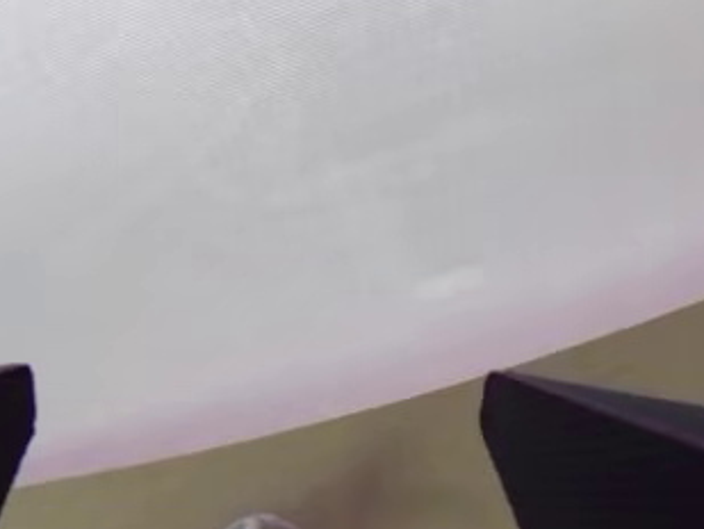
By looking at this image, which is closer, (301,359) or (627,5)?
(627,5)

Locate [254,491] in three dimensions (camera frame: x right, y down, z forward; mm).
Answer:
(-30, 74, 246)

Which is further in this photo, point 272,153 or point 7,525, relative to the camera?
point 7,525

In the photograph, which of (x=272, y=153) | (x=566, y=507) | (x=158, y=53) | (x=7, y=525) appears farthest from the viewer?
(x=7, y=525)

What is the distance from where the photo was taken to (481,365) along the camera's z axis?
25.9 cm

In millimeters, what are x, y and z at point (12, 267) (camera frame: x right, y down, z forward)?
(-108, 2, 234)

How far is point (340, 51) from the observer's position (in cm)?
20.3

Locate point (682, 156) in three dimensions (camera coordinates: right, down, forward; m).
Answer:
(0.112, -0.034, 0.247)

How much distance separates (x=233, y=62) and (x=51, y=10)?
0.050m

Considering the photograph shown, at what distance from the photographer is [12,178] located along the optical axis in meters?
0.212

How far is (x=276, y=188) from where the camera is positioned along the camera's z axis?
0.229 m

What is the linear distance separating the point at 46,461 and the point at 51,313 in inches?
2.66

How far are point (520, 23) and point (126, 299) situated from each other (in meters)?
0.150

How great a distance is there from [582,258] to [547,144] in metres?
0.050

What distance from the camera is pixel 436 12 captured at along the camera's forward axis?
0.200 meters

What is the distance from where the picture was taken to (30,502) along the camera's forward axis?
10.37 inches

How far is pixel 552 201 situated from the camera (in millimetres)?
249

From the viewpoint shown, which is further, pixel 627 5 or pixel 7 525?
pixel 7 525

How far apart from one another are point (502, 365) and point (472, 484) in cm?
4.5

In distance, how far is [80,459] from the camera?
27.8 cm

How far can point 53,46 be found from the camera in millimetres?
187

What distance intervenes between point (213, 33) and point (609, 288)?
6.29 inches

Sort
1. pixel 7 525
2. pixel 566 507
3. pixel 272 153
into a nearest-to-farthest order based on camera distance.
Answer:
pixel 566 507
pixel 272 153
pixel 7 525
